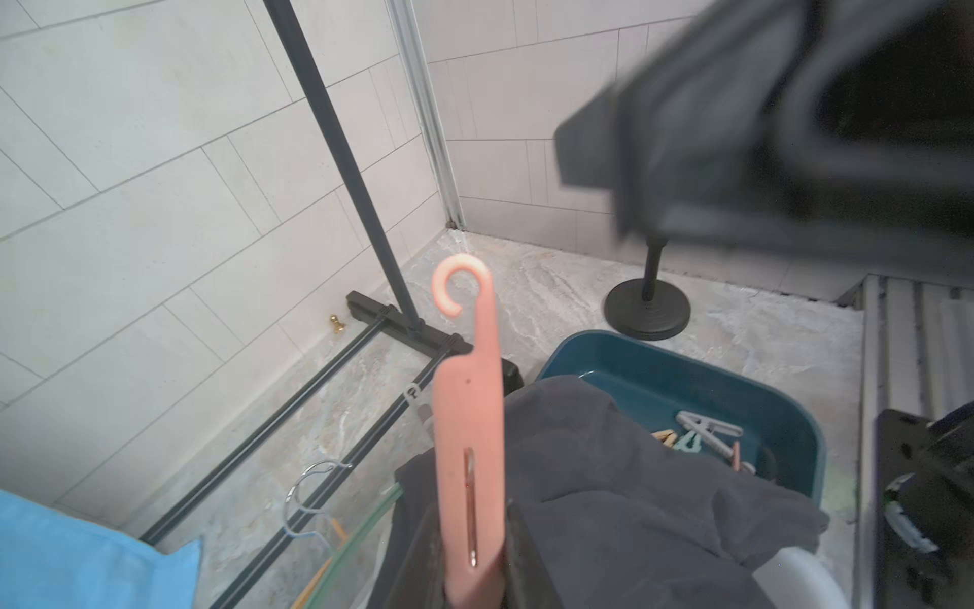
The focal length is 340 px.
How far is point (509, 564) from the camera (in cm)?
6.4
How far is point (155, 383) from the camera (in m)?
0.476
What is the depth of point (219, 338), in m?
0.521
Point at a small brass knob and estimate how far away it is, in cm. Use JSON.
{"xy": [335, 321], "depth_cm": 64.4}
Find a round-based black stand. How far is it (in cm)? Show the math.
Pixel: (647, 311)
Endpoints: (631, 279), (688, 321)
Size in pixels = √((688 − 631)² + (321 − 279)²) = 71 px
Physical size ≈ 10.1 cm
Depth = focal length × physical size ÷ size in pixels = 340 × 10.1 ÷ 71 = 48.4 cm
